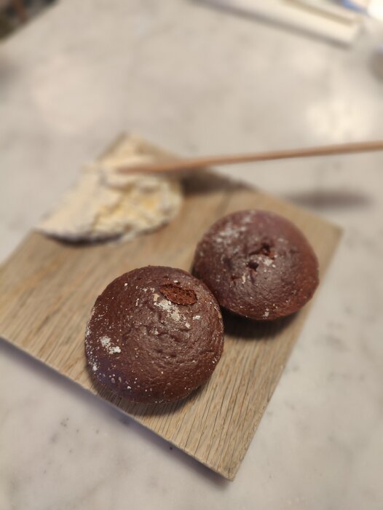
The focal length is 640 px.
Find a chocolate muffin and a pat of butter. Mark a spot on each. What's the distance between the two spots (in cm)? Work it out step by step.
Chocolate muffin: pixel (154, 334), depth: about 28.5 cm
Pat of butter: pixel (114, 201), depth: about 34.8 cm
Difference in the image plane: about 6.9 cm
Depth difference = 34.8 - 28.5 = 6.3 cm
Straight-line distance = sqrt(difference in the image plane^2 + depth difference^2) = sqrt(6.9^2 + 6.3^2) = 9.3 cm
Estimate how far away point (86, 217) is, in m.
0.341
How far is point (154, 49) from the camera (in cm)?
47.0
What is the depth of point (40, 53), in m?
0.456
